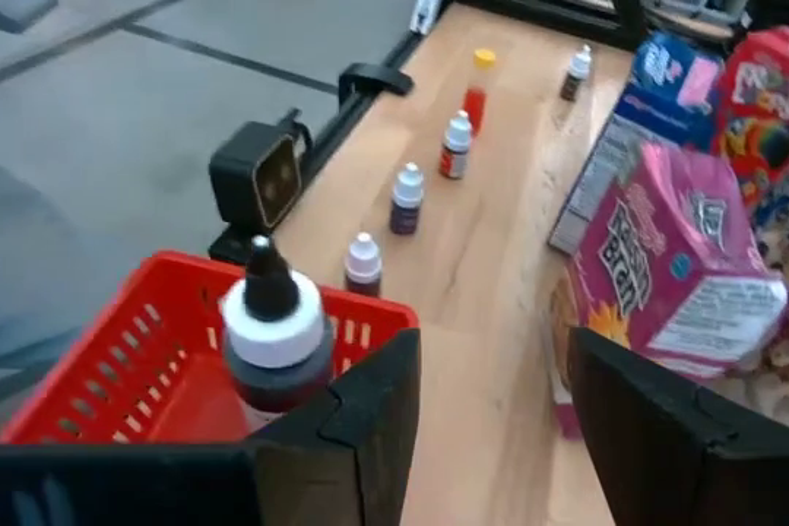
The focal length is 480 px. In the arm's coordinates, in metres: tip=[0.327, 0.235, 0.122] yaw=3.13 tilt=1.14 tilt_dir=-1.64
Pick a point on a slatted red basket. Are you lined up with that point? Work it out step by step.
Slatted red basket: at (116, 342)
Spot straight below the gripper: (434, 515)
Gap right in the picture ≈ -0.125 m
Gap up in the picture ≈ 0.037 m
Picture right, in the arm's axes = (cos(yaw), sin(yaw)) = (cos(3.13), sin(3.13)) = (-1.000, 0.012)
Picture up, in the arm's axes = (-sin(yaw), cos(yaw)) = (-0.012, -1.000)
Move = gap right × picture right + gap up × picture up = -0.125 × (-1.000, 0.012) + 0.037 × (-0.012, -1.000) = (0.125, -0.038) m
Target = tip + move = (0.327, 0.235) + (0.125, -0.038) = (0.452, 0.197) m
Distance to move = √(0.125² + (-0.038)²) = 0.131 m
Lined up (within 0.02 m)? 0.131 ≥ 0.02, so no
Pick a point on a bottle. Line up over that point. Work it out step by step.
Bottle: at (272, 339)
Spot straight below the gripper: (434, 515)
Gap right in the picture ≈ -0.056 m
Gap up in the picture ≈ 0.013 m
Picture right, in the arm's axes = (cos(yaw), sin(yaw)) = (cos(3.13), sin(3.13)) = (-1.000, 0.012)
Picture up, in the arm's axes = (-sin(yaw), cos(yaw)) = (-0.012, -1.000)
Move = gap right × picture right + gap up × picture up = -0.056 × (-1.000, 0.012) + 0.013 × (-0.012, -1.000) = (0.056, -0.014) m
Target = tip + move = (0.327, 0.235) + (0.056, -0.014) = (0.383, 0.221) m
Distance to move = √(0.056² + (-0.014)²) = 0.058 m
Lined up already (within 0.02 m)? 0.058 ≥ 0.02, so no
